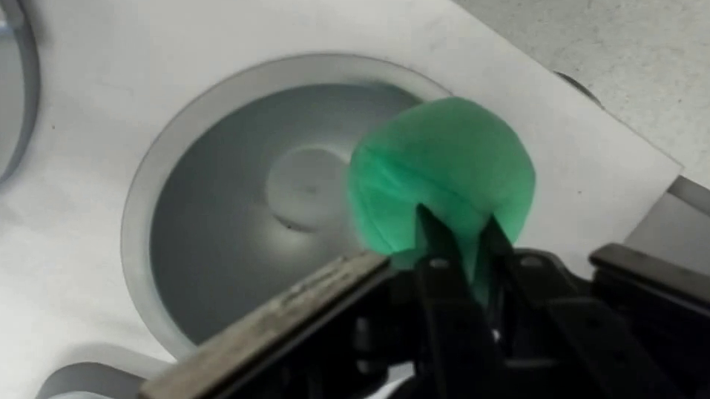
Is the distance from the camera to the green toy at [442, 156] greater than the distance to the surface at [472, 1]? (Y/N)
=> N
In this picture, how far from the camera is the surface at [672, 232] (cm)? Number only.
=> 23.4
How far from the camera would you say the surface at [600, 23] is (cm)? Number only.
=> 72.1
distance camera the surface at [277, 331]
In cm, please. Number only.
=> 10.3
